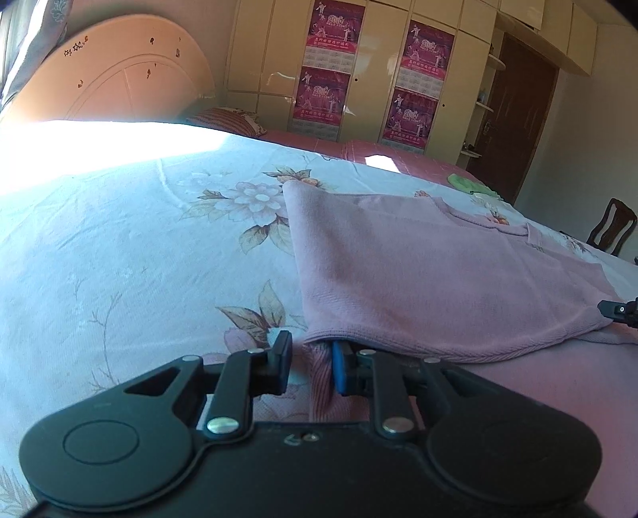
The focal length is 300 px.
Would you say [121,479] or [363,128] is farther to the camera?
[363,128]

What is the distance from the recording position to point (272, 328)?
0.160 meters

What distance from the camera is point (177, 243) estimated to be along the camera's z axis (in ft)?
0.662

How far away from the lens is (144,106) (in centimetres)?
101.9

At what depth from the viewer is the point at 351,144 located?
1704mm

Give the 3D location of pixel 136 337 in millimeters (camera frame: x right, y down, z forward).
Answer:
(-92, 35, 134)

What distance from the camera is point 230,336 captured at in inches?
5.91

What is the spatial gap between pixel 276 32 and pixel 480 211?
7.388 feet

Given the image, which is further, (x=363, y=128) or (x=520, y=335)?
(x=363, y=128)

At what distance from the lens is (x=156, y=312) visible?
150mm

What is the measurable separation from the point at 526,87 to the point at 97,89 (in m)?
3.617

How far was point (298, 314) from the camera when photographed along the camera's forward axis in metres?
0.173

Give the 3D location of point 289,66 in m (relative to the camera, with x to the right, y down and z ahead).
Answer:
(-0.175, -1.594, 1.914)

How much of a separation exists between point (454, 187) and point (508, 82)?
6.939ft

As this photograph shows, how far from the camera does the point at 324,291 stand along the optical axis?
170 mm

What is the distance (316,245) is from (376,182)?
0.679ft

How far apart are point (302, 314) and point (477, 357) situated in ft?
0.366

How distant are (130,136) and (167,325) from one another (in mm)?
363

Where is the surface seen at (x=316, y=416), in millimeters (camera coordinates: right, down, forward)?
(2, 64, 119)

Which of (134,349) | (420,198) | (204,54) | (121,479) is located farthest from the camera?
(204,54)

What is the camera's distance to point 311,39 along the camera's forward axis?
69.65 inches

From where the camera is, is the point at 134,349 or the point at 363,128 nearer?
the point at 134,349

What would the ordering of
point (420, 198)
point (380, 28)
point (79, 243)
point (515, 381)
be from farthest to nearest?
point (380, 28) > point (420, 198) > point (79, 243) > point (515, 381)
